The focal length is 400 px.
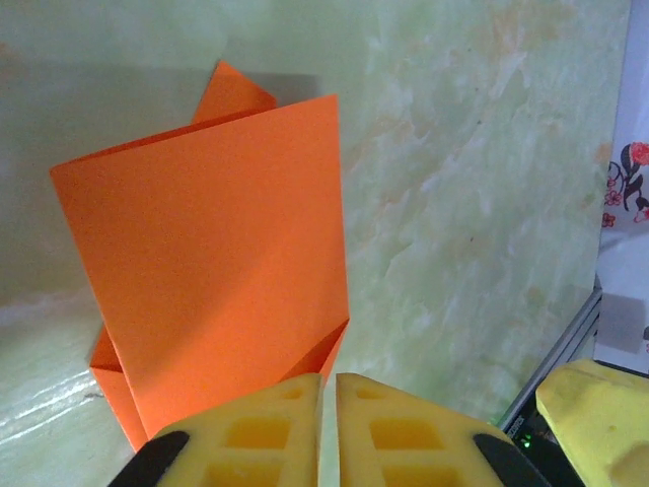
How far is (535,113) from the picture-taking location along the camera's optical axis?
29.6 cm

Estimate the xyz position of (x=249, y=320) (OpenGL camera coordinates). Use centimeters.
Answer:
(-2.4, -2.5, -13.1)

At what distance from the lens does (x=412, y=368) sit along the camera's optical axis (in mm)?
234

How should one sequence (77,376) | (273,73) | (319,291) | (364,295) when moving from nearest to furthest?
(77,376) → (273,73) → (319,291) → (364,295)

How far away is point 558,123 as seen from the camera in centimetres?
33.3

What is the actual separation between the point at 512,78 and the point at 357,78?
15.3 centimetres

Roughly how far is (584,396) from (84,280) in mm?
180

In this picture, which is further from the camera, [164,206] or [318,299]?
[318,299]

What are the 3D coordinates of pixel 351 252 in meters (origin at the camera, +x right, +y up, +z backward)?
(0.012, -0.004, -0.177)

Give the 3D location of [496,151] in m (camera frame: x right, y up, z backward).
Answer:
(0.113, 0.060, -0.260)

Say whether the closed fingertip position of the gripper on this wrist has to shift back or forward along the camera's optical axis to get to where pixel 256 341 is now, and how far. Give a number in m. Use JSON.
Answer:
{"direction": "forward", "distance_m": 0.039}

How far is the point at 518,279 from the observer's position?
0.331m

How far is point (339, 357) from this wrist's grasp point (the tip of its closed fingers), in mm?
92

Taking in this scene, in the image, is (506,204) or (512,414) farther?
(512,414)

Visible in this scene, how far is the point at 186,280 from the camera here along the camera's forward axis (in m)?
0.110

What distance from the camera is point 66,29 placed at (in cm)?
9.3

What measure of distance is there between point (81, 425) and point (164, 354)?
0.105ft

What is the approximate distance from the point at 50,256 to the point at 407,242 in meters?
0.155

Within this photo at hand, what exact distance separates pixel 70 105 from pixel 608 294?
2.264 feet

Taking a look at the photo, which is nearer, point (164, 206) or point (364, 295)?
point (164, 206)

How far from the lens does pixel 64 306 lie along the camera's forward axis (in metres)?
0.103

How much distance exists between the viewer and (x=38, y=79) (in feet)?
0.298

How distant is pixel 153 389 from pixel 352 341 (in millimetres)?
101

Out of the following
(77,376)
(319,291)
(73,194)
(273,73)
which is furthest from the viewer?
(319,291)

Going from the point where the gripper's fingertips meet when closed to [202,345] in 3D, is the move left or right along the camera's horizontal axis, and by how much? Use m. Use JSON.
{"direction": "left", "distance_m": 0.037}

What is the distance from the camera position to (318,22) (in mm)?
143

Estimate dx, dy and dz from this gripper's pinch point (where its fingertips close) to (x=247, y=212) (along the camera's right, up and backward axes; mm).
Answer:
(-24, 39, -27)
